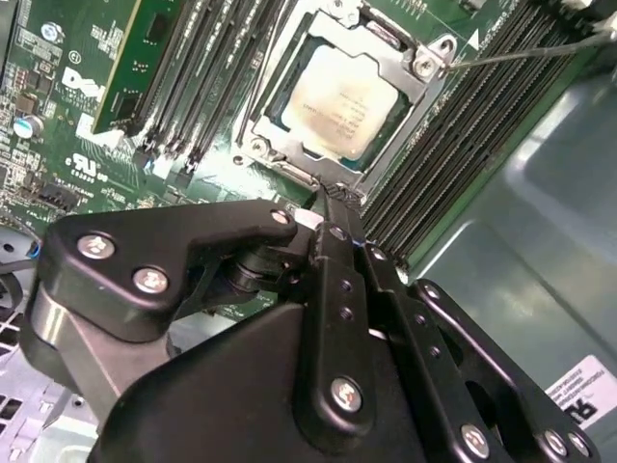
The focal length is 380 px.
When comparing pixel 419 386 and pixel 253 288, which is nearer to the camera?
pixel 419 386

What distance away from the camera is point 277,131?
17.8 centimetres

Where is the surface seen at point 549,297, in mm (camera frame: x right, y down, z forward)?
(93, 26, 145)

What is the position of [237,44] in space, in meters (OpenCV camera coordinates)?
(-0.030, -0.080, 0.164)

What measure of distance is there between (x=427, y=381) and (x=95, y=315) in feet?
0.203

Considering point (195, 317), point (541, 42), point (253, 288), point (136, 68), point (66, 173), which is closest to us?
point (253, 288)

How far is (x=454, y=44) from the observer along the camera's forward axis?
0.168 m

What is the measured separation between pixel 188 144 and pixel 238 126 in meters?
0.025

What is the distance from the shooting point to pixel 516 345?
14.9 centimetres

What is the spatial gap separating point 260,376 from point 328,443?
0.016 m

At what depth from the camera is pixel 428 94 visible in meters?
0.178

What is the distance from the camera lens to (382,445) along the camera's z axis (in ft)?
0.213

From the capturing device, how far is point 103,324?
6.5cm

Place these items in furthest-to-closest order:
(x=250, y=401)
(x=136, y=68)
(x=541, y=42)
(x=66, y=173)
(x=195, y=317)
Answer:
(x=195, y=317)
(x=66, y=173)
(x=541, y=42)
(x=136, y=68)
(x=250, y=401)

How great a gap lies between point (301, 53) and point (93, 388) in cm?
14.9

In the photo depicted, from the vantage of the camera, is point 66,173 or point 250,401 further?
point 66,173

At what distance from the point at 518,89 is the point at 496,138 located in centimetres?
2.4

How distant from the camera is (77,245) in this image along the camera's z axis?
0.066 meters

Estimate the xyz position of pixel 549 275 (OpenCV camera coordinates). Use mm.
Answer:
(96, 18, 149)

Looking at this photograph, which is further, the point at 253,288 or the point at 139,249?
the point at 253,288

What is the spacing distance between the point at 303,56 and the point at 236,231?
0.104 metres

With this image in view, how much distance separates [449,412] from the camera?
0.069 m

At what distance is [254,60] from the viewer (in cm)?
16.8
